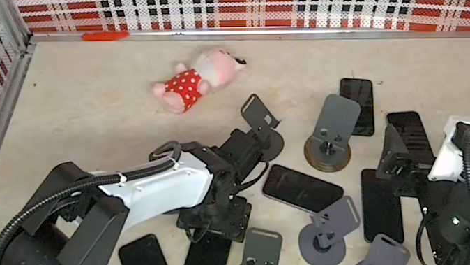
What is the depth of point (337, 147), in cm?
96.6
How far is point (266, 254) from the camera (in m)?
0.80
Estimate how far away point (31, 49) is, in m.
1.24
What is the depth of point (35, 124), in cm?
107.3
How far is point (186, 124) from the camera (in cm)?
107.2
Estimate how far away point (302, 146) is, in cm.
103.5
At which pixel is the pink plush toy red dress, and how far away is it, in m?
(209, 69), 1.069 m
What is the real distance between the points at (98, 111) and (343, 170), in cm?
52.7
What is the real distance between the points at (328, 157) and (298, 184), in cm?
8.5
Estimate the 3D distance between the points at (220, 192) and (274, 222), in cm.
26.9
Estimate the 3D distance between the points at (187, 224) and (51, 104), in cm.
46.2
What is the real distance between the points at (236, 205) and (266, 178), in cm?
14.7
